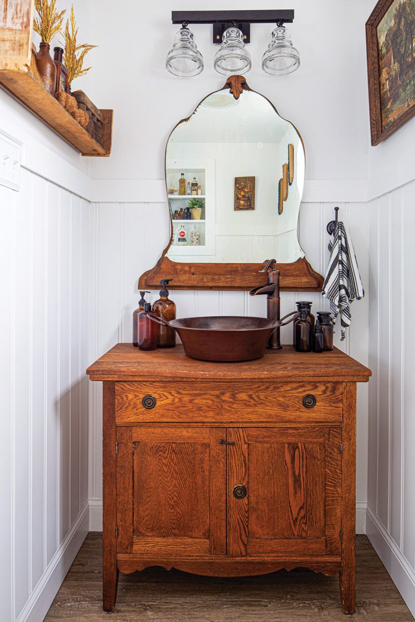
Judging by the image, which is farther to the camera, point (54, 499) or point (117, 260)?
point (117, 260)

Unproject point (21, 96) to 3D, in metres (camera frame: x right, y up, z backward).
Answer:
(-0.53, 0.62, -1.23)

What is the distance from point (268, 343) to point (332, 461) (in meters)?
0.55

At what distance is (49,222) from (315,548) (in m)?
1.45

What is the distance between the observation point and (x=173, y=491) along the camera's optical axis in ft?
4.76

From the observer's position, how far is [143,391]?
4.70 ft

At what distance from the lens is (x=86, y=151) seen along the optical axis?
1.81m

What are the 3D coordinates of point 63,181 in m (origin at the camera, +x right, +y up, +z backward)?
(-0.54, 0.49, -1.61)

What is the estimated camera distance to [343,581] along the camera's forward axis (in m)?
1.45

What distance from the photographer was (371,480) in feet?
6.34

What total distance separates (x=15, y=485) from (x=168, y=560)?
1.92 ft

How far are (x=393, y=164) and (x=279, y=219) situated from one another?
51 centimetres

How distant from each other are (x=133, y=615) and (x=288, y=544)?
584 mm

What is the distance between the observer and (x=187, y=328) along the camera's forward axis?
4.84ft

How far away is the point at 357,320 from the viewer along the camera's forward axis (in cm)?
197

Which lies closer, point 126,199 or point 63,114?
point 63,114

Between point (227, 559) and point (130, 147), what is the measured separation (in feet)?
5.70

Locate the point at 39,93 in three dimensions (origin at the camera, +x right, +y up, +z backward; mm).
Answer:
(-477, 616, -1211)

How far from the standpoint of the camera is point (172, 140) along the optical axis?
1.94 metres

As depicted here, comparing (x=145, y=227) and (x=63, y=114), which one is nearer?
(x=63, y=114)

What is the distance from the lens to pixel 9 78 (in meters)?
1.11
